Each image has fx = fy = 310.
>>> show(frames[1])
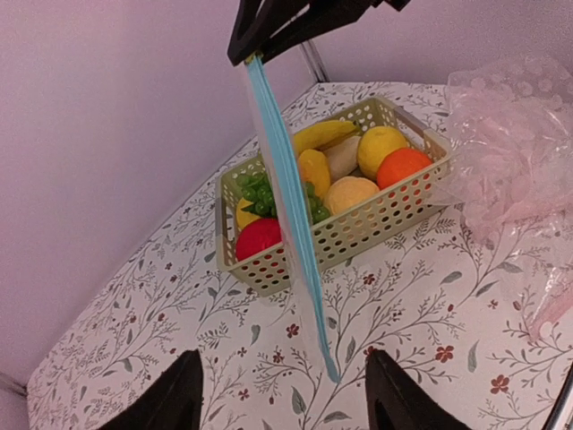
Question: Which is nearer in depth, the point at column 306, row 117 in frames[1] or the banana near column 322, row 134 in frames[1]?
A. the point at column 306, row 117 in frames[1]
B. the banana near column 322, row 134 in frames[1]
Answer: B

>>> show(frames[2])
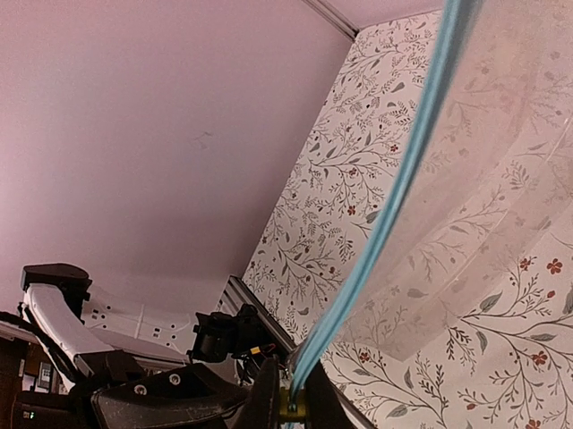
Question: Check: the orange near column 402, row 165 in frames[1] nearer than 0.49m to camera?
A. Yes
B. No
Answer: A

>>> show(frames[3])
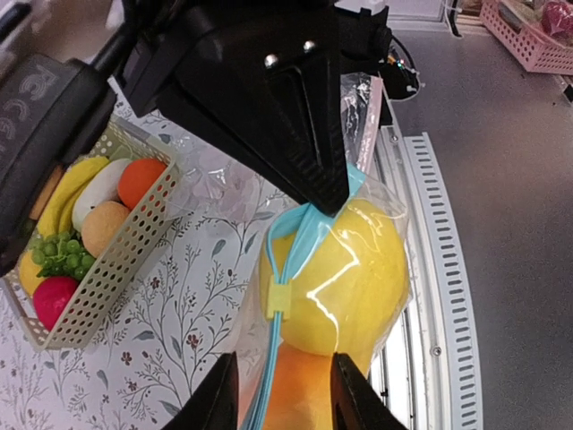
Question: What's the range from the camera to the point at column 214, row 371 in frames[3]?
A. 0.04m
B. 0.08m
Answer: B

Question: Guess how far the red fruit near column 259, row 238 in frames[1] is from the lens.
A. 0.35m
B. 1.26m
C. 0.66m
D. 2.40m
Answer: A

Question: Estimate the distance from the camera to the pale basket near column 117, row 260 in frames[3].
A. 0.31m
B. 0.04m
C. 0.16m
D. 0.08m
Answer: A

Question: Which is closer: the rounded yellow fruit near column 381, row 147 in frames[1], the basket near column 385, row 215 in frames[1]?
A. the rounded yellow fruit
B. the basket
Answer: B

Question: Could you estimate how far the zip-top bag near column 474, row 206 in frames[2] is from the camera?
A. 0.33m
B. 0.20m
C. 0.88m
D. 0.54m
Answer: A

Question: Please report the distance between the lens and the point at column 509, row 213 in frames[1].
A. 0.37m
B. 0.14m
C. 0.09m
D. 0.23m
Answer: D

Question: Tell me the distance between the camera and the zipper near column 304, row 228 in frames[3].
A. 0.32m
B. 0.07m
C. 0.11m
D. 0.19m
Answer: C

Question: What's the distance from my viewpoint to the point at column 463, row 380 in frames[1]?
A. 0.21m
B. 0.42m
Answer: A

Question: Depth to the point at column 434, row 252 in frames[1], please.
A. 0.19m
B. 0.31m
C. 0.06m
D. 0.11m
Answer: B

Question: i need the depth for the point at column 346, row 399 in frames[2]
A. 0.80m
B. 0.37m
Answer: B

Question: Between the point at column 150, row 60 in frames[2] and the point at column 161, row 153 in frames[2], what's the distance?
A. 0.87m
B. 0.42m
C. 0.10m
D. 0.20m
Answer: D

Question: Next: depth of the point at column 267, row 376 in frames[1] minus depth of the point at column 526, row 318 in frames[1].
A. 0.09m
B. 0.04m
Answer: A

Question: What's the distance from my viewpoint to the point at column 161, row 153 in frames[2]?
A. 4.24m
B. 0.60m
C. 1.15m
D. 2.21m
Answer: B

